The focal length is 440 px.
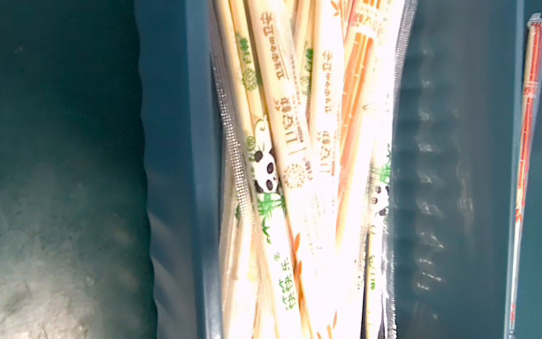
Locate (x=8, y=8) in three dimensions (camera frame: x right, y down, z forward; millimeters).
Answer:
(-79, -45, 124)

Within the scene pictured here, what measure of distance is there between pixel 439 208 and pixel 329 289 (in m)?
0.06

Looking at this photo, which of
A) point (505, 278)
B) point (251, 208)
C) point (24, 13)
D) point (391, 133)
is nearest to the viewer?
point (24, 13)

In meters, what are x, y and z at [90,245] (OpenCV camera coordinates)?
(-0.063, 0.024, 0.155)

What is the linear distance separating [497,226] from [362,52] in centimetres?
9.1

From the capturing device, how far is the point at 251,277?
178mm

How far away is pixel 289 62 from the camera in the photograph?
0.16 metres

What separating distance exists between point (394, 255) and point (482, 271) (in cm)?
4.2

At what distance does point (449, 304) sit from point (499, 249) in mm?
35

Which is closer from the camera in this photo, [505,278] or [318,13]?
[318,13]

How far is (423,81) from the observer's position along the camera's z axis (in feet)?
0.69

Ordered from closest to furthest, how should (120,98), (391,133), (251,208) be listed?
(120,98)
(251,208)
(391,133)

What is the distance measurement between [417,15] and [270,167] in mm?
104

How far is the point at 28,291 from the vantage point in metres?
0.14

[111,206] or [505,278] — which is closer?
[111,206]

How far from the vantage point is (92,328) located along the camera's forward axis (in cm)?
16.2

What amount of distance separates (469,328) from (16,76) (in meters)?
0.21

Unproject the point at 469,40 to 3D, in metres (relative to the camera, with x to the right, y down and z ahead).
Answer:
(0.088, -0.054, 0.192)

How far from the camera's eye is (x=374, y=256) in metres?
0.23

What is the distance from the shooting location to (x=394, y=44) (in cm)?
19.8

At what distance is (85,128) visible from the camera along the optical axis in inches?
5.70

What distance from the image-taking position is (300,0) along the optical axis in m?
0.17

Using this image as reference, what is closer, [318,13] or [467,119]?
[318,13]
